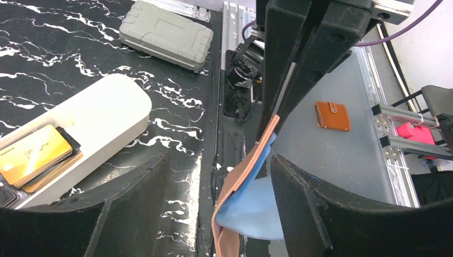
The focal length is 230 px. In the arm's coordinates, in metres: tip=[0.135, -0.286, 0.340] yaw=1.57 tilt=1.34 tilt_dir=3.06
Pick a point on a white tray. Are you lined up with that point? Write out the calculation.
White tray: pixel (102, 116)
Where the gripper would land if it went straight down: (164, 212)
Gap right in the image ≈ -0.137 m
Gap up in the image ≈ 0.171 m
Image right, in the arm's axes = (cos(yaw), sin(yaw)) = (cos(1.57), sin(1.57)) = (0.001, 1.000)
Image up, in the arm's axes = (-sin(yaw), cos(yaw)) = (-1.000, 0.001)
Move = gap right × image right + gap up × image up = -0.137 × (0.001, 1.000) + 0.171 × (-1.000, 0.001) = (-0.171, -0.137) m
New position = tip + move = (0.135, -0.286) + (-0.171, -0.137) = (-0.036, -0.423) m
Distance to move = √((-0.171)² + (-0.137)²) = 0.219 m
Lined up (within 0.02 m)? 0.219 ≥ 0.02, so no
